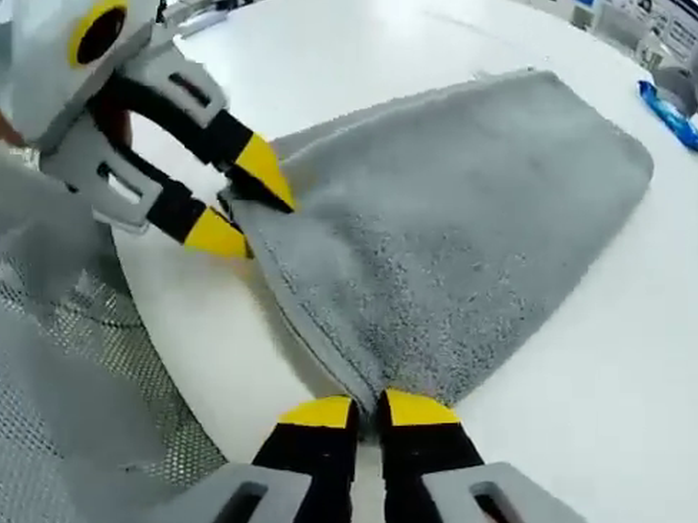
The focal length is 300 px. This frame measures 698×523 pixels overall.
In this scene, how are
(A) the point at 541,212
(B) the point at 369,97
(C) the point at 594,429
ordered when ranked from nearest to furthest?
(C) the point at 594,429 → (A) the point at 541,212 → (B) the point at 369,97

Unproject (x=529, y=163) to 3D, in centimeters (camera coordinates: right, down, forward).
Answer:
(12.4, -6.8, 17.4)

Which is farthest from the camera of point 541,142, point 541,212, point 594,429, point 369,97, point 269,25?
point 269,25

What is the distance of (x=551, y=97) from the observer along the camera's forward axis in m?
0.212

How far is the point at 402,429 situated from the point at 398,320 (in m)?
0.058

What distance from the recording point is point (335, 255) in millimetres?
150

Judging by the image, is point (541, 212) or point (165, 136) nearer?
point (541, 212)

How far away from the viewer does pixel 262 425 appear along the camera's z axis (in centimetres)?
12.1

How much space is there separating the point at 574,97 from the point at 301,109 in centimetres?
27.5

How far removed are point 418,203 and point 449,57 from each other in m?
0.254

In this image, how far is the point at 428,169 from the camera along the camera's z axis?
0.572ft

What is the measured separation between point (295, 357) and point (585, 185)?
222 millimetres

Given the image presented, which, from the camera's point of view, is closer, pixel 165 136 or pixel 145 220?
pixel 145 220

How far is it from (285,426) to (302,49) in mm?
393

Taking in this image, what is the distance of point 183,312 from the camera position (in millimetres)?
151

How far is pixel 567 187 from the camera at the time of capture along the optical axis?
0.536 feet

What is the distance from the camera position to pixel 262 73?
281 millimetres

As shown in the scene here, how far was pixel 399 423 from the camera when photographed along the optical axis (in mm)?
83

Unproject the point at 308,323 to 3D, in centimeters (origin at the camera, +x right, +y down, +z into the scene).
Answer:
(-1.8, 2.7, 13.0)

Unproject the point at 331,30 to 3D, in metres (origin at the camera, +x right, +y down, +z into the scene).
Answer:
(-0.029, -0.335, 0.346)

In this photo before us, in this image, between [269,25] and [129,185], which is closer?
[129,185]

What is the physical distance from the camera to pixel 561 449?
0.324 feet

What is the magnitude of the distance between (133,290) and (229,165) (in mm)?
105
